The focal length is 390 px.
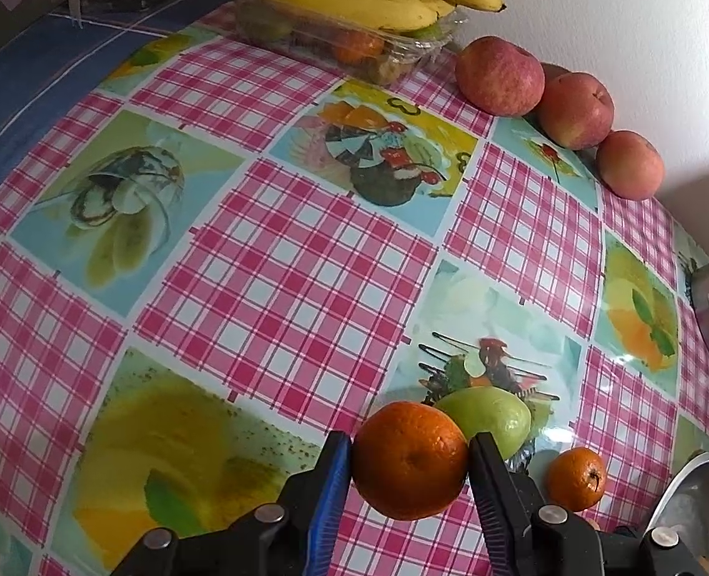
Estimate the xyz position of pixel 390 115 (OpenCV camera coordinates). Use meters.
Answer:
(0.023, -0.129, 0.266)

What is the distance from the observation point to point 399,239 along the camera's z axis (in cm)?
22.1

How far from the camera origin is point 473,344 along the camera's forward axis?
20.6cm

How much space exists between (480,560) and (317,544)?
0.478ft

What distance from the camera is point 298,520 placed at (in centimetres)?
6.9

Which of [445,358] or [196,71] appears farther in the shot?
[196,71]

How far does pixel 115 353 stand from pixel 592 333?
292mm

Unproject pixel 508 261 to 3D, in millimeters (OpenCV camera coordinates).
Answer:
(98, -19, 234)

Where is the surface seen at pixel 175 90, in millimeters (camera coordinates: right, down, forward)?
(-134, -147, 233)

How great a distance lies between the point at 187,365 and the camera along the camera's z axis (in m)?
0.167

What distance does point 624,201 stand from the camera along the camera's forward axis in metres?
0.322

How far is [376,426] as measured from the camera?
109mm

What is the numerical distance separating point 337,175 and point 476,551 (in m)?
0.228

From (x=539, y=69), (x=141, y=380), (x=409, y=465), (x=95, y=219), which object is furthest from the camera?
(x=539, y=69)

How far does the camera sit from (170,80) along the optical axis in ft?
0.777

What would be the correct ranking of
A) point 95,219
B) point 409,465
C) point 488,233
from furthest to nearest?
point 488,233 → point 95,219 → point 409,465

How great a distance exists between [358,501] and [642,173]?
362mm

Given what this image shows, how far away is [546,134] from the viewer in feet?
1.046

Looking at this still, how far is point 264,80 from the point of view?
0.253 metres

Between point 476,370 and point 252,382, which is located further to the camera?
point 476,370

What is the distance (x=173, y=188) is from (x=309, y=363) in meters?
0.129

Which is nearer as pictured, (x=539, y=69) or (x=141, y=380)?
(x=141, y=380)

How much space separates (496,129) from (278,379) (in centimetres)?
27.0
